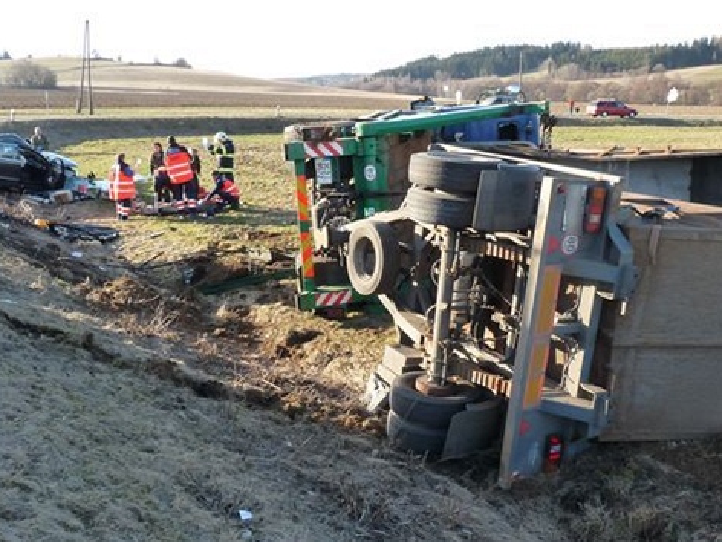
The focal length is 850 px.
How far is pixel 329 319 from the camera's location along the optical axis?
8.12 metres

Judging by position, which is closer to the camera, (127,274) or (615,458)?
(615,458)

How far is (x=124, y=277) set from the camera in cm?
914

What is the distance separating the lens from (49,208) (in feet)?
55.0

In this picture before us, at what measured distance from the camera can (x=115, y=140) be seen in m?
32.8

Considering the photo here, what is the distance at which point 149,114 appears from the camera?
1689 inches

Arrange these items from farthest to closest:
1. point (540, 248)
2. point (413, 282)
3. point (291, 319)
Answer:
point (291, 319)
point (413, 282)
point (540, 248)

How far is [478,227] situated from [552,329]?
0.71 metres

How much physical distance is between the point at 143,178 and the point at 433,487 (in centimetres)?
1629

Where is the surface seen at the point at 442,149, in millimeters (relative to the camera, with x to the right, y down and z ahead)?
(607, -901, 6320)

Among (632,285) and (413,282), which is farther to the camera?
(413,282)

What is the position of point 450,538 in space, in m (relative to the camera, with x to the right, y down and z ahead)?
(0.43, 1.28, 4.07)

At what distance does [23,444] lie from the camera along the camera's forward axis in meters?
3.71

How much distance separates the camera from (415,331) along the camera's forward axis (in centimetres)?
572

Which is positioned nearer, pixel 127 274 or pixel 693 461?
pixel 693 461

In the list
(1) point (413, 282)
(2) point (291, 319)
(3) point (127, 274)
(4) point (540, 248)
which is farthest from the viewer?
(3) point (127, 274)

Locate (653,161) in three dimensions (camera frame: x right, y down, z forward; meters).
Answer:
(2.56, -0.96, 7.41)

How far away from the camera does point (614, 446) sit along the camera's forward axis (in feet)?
16.5

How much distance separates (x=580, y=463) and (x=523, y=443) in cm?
44

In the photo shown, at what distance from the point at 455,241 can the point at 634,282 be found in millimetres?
1007

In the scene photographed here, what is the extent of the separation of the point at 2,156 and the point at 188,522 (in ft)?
54.3

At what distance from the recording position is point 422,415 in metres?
5.02

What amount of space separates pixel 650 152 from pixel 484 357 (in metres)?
3.44
